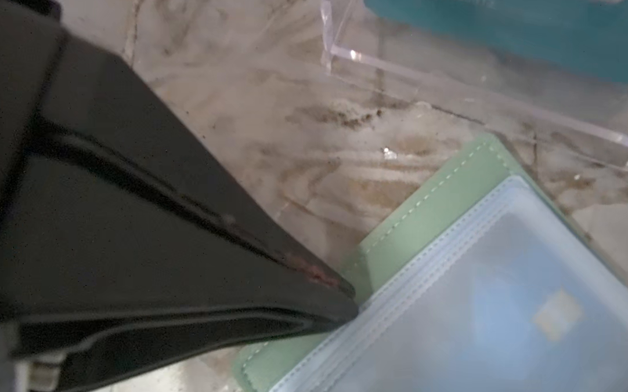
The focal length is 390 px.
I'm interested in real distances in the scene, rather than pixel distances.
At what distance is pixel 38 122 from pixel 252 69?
0.09m

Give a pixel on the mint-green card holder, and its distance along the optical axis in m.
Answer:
[426,204], 0.117 m

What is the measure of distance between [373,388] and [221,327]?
0.04 meters

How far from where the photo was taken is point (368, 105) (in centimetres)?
13.5

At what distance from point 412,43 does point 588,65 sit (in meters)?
0.05

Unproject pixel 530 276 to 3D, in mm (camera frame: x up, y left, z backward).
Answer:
(-21, -59, -98)

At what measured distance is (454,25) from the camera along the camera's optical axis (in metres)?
0.12

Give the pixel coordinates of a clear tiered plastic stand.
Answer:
[619,105]

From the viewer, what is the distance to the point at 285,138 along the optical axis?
0.14 metres

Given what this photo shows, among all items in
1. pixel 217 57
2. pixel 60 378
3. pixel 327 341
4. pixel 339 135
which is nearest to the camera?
pixel 60 378

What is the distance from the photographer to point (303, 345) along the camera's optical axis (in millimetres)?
113

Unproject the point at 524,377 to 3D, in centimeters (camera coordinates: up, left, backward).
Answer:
(-4.4, -5.5, -9.1)

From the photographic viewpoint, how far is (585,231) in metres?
0.11

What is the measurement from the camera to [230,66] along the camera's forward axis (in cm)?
15.2

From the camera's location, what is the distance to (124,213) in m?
0.07

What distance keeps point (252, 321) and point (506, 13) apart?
0.349 feet

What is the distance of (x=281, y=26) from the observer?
0.496ft

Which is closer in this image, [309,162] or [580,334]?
[580,334]

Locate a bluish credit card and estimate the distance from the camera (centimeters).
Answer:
(530, 330), 9.4 centimeters

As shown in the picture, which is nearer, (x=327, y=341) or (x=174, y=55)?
(x=327, y=341)
